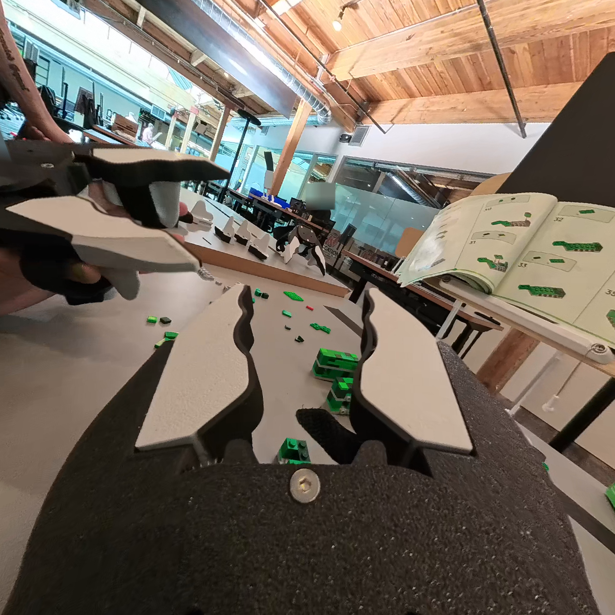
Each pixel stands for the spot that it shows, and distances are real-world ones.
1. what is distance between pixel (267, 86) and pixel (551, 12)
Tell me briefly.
391 cm or so.
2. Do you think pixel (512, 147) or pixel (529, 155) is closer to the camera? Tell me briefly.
Pixel (529, 155), by the look of it.
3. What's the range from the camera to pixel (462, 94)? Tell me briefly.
385 cm from the camera.
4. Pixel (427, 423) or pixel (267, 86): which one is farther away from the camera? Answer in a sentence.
It would be pixel (267, 86).
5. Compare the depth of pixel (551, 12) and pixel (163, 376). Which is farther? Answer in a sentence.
That's pixel (551, 12).
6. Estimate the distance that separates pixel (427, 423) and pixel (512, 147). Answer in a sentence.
I'd say 471 cm.
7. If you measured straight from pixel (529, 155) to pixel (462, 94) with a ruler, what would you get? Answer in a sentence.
It comes to 489 cm.
